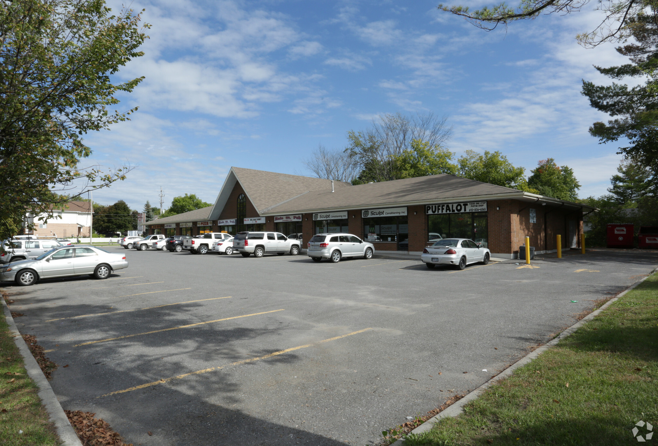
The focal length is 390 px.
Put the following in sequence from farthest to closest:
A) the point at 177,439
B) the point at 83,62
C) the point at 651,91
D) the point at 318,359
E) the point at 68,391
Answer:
1. the point at 651,91
2. the point at 83,62
3. the point at 318,359
4. the point at 68,391
5. the point at 177,439

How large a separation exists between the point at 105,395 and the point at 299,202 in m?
32.0

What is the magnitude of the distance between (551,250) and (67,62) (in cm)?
2792

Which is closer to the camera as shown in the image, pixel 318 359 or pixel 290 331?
pixel 318 359

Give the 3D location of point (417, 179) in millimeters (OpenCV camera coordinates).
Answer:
(7010, -3448, 31250)

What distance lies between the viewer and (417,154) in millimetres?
48500

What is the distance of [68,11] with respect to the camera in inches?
309

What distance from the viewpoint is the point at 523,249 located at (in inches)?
810

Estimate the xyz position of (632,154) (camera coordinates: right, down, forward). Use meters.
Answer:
(20.00, -4.51, 25.89)

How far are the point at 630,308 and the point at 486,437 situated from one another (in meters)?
6.78

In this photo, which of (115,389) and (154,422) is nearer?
(154,422)

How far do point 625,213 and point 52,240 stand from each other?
51313mm

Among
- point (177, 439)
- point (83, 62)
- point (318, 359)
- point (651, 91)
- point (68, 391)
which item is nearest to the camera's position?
point (177, 439)

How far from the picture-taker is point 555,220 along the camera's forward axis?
27.2 m

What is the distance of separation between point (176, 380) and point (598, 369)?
525 cm

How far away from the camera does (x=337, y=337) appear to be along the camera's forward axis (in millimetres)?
6906

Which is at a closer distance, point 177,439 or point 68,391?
point 177,439

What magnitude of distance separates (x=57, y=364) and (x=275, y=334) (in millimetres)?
3281

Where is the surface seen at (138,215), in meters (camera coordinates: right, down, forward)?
(-28.52, -1.11, 59.00)

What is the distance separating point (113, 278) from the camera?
52.8 feet

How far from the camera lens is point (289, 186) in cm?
4284

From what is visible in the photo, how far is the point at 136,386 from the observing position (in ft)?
15.9

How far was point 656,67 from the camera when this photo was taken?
20.2 meters
